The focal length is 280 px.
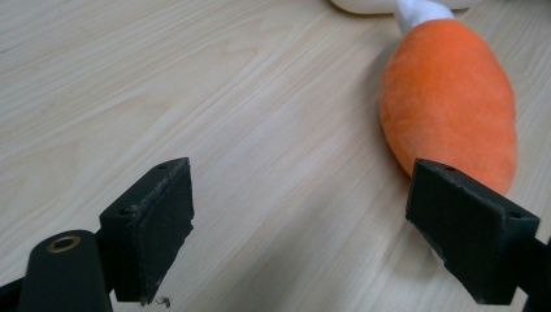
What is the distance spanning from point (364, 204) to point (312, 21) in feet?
0.53

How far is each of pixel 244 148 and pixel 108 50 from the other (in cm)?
12.2

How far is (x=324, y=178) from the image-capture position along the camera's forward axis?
168mm

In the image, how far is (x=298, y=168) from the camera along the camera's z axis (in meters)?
0.17

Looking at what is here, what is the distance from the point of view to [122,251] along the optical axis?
64mm

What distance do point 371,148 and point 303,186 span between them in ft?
0.18

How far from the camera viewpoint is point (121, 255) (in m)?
0.06

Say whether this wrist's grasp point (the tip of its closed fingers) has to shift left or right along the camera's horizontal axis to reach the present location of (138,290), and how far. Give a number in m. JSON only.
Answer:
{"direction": "left", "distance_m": 0.042}

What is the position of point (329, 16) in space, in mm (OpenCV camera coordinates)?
(46, -121, 243)

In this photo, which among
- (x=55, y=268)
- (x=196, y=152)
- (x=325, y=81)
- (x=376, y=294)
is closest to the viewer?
(x=55, y=268)

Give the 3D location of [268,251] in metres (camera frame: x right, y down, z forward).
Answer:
(-0.004, 0.049, 0.144)

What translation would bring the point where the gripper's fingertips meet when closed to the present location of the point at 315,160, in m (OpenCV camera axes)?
(0.014, -0.005, 0.059)

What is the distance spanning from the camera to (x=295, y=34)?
22.6 cm

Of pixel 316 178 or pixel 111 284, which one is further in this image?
pixel 316 178

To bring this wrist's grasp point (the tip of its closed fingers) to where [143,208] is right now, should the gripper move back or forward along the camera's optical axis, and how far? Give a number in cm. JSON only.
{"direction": "back", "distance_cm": 4.7}

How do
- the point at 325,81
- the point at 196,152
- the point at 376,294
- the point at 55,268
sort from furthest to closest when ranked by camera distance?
the point at 325,81
the point at 196,152
the point at 376,294
the point at 55,268

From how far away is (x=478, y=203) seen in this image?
0.224 ft

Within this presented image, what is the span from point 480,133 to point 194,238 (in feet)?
0.50

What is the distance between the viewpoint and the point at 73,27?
0.656 ft

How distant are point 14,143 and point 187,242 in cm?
11.2

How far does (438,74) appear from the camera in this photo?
0.15 meters

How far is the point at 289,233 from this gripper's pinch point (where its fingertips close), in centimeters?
5.0

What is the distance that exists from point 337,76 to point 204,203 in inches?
5.21

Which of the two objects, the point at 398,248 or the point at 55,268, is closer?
the point at 55,268

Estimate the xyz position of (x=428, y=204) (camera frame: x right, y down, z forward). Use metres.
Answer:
(0.047, 0.015, 0.086)

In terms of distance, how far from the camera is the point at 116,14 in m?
0.21
